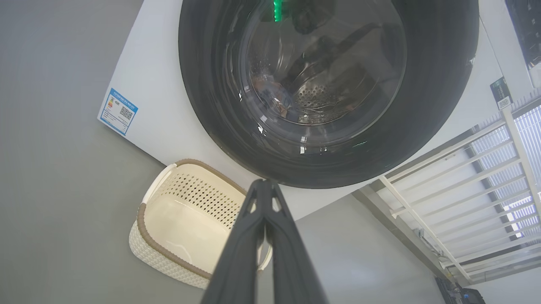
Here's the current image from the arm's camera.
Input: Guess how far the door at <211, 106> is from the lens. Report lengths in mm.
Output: Approx. 391 millimetres
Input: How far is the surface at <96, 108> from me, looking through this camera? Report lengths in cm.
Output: Approx. 52.9 centimetres
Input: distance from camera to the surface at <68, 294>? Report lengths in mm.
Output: Approx. 309 millimetres
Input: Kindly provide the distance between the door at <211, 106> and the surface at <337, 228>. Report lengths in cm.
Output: Approx. 90.4 centimetres
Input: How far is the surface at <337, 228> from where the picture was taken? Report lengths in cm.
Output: Approx. 102.0 centimetres
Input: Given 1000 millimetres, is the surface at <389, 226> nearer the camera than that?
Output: Nope
